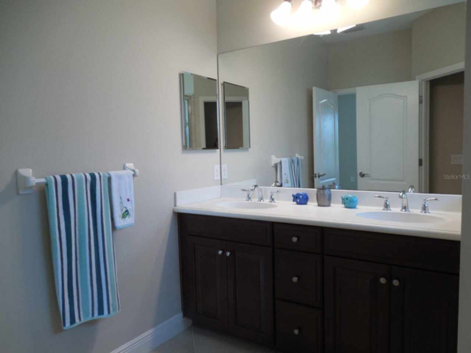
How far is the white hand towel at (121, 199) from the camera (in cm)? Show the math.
Opposite edges: (121, 170), (124, 227)
Actual size ≈ 32.6 cm
Size in pixels = sqrt((124 - 121)^2 + (227 - 170)^2) = 57 px
Focal length ≈ 340 px
Depth = focal length * actual size / size in pixels = 340 * 32.6 / 57 = 194.5 cm
